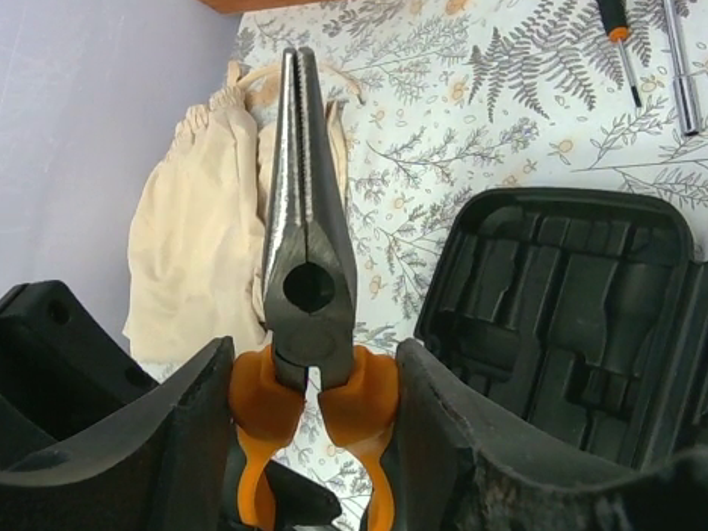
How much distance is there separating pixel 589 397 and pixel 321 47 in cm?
42.6

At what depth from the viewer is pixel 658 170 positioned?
0.35m

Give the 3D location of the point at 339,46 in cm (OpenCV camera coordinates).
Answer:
(-1.4, -21.1, 57.6)

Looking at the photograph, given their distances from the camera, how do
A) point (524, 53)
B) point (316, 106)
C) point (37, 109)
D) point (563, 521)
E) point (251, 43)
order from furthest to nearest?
point (251, 43)
point (37, 109)
point (524, 53)
point (316, 106)
point (563, 521)

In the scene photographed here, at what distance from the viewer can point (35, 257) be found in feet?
2.17

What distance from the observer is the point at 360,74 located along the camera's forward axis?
0.54 metres

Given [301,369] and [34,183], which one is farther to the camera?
[34,183]

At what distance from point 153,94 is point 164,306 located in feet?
0.90

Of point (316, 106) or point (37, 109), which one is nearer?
point (316, 106)

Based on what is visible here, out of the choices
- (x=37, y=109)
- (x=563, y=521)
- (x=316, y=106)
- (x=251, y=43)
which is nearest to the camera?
(x=563, y=521)

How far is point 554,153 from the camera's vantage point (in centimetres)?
39.3

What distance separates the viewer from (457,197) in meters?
0.44

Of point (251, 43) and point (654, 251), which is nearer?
point (654, 251)

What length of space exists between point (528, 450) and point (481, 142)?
1.242ft

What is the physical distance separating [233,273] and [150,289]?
0.16 meters

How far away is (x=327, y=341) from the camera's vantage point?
0.12m

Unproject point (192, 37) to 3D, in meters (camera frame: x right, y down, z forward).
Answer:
(-0.205, -0.290, 0.744)

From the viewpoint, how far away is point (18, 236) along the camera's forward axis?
64.6cm

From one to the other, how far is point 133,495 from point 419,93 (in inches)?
18.05

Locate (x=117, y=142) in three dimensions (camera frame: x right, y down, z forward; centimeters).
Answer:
(-28.7, -14.9, 70.3)

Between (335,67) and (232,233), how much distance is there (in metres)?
0.19

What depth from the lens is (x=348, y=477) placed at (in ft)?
1.45

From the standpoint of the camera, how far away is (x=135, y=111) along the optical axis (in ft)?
2.33
